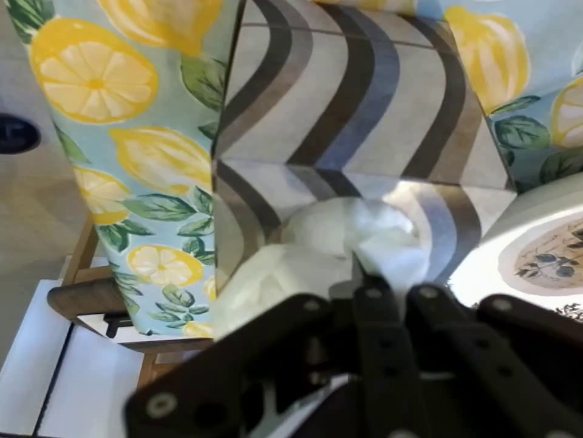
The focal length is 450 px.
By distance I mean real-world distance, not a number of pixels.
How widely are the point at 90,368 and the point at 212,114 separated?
1811 millimetres

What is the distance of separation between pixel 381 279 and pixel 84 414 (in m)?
1.927

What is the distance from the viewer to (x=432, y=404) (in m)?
0.086

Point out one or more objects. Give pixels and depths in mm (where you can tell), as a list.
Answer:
- crumpled white tissue [314, 271]
- striped box [347, 109]: 178 mm

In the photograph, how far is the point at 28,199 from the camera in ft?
5.219

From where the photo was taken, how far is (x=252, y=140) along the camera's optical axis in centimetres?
16.0

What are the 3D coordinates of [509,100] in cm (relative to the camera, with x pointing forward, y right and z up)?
(28.8, 14.2, 7.7)

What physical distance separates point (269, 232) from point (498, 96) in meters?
0.196

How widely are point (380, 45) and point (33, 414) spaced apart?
1921 millimetres

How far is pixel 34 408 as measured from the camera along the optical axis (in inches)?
65.33

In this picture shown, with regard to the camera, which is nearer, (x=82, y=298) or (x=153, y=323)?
(x=153, y=323)

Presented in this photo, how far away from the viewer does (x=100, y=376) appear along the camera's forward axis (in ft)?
5.931

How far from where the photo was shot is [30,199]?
159.1 centimetres

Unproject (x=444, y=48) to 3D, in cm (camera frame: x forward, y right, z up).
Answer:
(22.2, 7.7, 8.5)

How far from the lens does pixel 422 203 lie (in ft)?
0.545

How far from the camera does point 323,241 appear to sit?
6.36 inches

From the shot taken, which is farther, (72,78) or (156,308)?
(156,308)

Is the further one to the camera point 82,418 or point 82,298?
point 82,418
